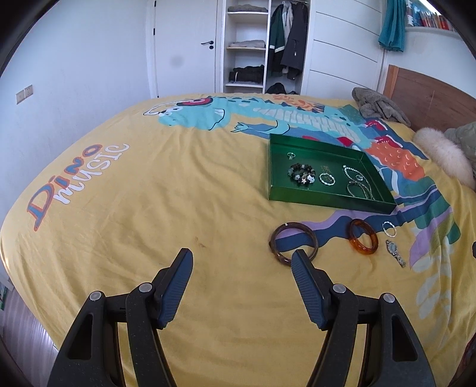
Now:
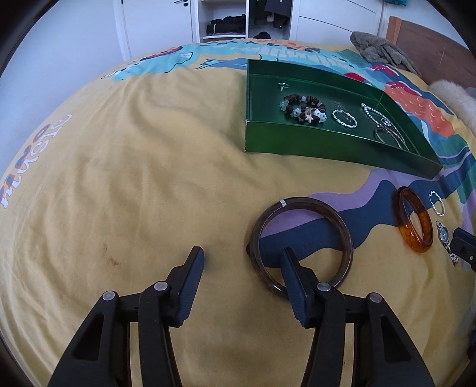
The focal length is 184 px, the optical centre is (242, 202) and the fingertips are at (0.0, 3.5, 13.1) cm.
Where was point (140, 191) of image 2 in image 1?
[214, 214]
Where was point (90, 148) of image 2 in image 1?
[165, 181]
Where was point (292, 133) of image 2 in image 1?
[293, 192]
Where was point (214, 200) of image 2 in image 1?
[254, 221]
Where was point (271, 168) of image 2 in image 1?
[280, 208]
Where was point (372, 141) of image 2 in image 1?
[340, 195]
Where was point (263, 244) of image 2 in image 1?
[277, 242]
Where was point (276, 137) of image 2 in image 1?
[284, 193]
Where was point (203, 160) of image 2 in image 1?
[246, 202]
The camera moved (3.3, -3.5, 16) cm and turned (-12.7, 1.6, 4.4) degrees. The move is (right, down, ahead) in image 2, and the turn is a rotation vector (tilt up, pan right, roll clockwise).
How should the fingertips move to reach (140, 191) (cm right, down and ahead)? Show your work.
Same point in image 1: (214, 214)
Lens distortion: too large to triangulate
Estimated depth ≈ 14.2 cm
Right of the camera ≈ -8.9 cm
Down from the camera ≈ -1.0 cm
Offset = (right, down, depth) - fingertips = (-8.9, -1.0, 14.2) - (0.0, 3.5, 13.1) = (-8.9, -4.5, 1.1) cm
Would the fingertips close on that exact spot? no
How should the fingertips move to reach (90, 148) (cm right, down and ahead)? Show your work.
Same point in image 1: (165, 181)
Lens distortion: too large to triangulate
Estimated depth ≈ 17.6 cm
Right of the camera ≈ -20.4 cm
Down from the camera ≈ -7.4 cm
Offset = (right, down, depth) - fingertips = (-20.4, -7.4, 17.6) - (0.0, 3.5, 13.1) = (-20.4, -10.9, 4.5) cm
Would the fingertips close on that exact spot? no
